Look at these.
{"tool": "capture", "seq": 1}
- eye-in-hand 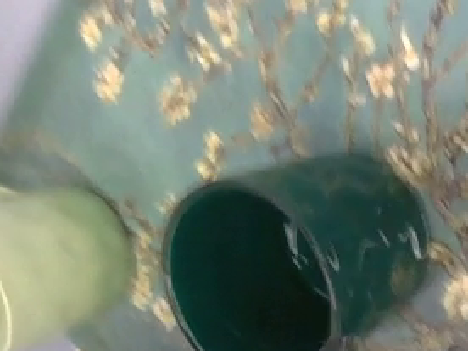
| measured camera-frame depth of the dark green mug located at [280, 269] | 337 millimeters |
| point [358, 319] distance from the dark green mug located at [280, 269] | 65 millimeters |
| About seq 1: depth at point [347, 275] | 266 millimeters |
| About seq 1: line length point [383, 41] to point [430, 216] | 79 millimeters |
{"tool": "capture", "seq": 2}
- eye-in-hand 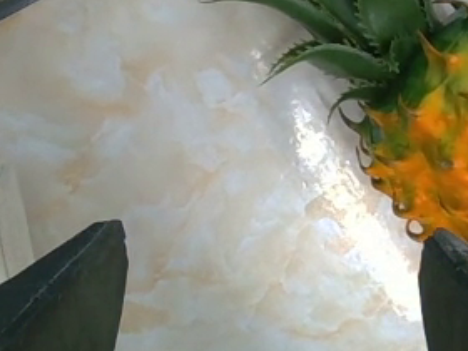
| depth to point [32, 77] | 316 millimeters |
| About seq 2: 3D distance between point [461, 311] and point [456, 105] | 132 millimeters |
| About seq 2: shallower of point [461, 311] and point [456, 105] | Point [461, 311] |
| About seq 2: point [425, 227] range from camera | 271 millimeters |
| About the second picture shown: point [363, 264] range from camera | 335 millimeters |
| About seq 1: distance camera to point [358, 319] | 279 millimeters |
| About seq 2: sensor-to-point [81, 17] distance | 312 millimeters |
